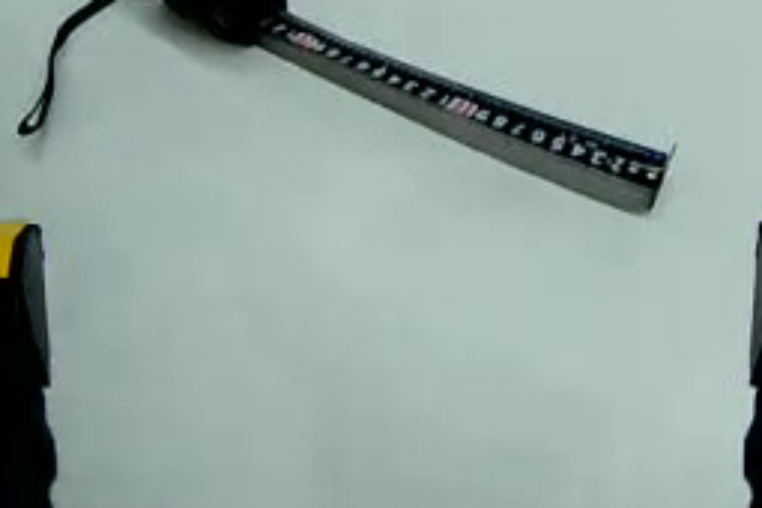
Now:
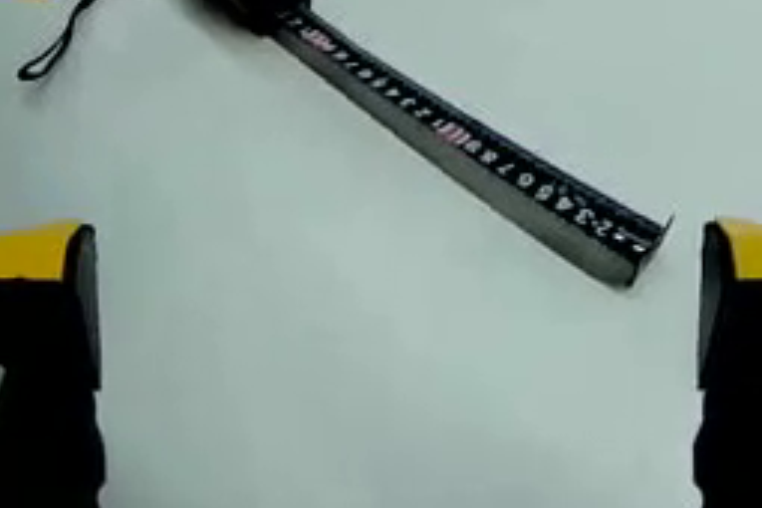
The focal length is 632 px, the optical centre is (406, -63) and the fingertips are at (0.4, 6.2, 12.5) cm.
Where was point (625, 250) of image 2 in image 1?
[641, 179]
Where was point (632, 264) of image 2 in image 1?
[650, 190]
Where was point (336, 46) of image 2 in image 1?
[326, 44]
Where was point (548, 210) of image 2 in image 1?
[564, 158]
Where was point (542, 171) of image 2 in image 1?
[552, 126]
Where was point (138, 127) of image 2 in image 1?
[139, 156]
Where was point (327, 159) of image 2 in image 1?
[335, 153]
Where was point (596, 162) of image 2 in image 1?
[585, 104]
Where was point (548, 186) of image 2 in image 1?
[559, 138]
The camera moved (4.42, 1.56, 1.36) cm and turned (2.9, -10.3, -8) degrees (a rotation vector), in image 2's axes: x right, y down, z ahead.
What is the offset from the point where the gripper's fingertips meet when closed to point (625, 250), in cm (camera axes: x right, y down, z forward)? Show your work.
In image 1: (641, 179)
Lens distortion: noticeable, but triangulation still works here
Without the rotation = (641, 179) rotated by (-2.9, 10.3, 8) degrees = (744, 282)
Disparity in x = 744 - 625 = 119 px
Pixels from centre = 744 - 406 = 338 px
Depth = (focal length * move right - pixels from centre * move ahead) / disparity = (632 * 4.42 - 338 * 1.36) / 119 = (2793.44 - 459.68) / 119 = 2333.76 / 119 = 19.6 cm
Right of the camera ≈ 7.8 cm
Down from the camera ≈ 11.1 cm
Offset = (right, down, depth) - fingertips = (7.8, 11.1, 19.6) - (0.4, 6.2, 12.5) = (7.4, 4.9, 7.1) cm
Between the fingers? no
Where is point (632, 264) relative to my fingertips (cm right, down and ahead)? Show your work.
In image 1: (650, 190)
Lens distortion: noticeable, but triangulation still works here
Without the rotation = (650, 190) rotated by (-2.9, 10.3, 8) degrees = (754, 296)
Disparity in x = 754 - 632 = 122 px
Pixels from centre = 754 - 406 = 348 px
Depth = (focal length * move right - pixels from centre * move ahead) / disparity = (632 * 4.42 - 348 * 1.36) / 122 = (2793.44 - 473.28) / 122 = 2320.16 / 122 = 19.0 cm
Right of the camera ≈ 7.9 cm
Down from the camera ≈ 11.4 cm
Offset = (right, down, depth) - fingertips = (7.9, 11.4, 19.0) - (0.4, 6.2, 12.5) = (7.5, 5.2, 6.5) cm
Between the fingers? no
